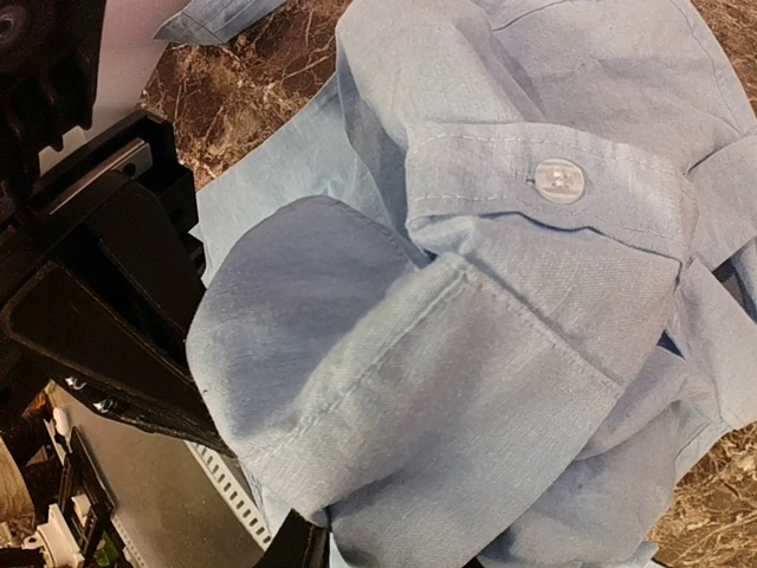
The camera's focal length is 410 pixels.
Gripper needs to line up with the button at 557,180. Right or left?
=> right
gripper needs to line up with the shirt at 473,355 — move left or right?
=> right
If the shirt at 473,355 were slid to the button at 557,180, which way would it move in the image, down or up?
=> up
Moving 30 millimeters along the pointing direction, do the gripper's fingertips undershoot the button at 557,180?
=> nope
